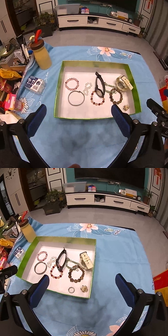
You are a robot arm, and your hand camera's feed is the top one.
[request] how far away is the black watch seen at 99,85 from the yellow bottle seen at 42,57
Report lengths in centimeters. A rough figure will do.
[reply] 27 centimeters.
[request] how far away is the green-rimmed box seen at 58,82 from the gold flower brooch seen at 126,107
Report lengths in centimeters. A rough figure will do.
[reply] 26 centimeters.
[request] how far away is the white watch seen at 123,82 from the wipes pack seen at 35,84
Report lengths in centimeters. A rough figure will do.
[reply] 35 centimeters.
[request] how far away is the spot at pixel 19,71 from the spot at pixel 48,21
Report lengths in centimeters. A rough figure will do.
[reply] 164 centimeters.
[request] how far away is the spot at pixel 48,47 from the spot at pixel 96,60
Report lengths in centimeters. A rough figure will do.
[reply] 27 centimeters.
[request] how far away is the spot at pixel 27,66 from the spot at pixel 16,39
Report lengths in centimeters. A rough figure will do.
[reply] 18 centimeters.
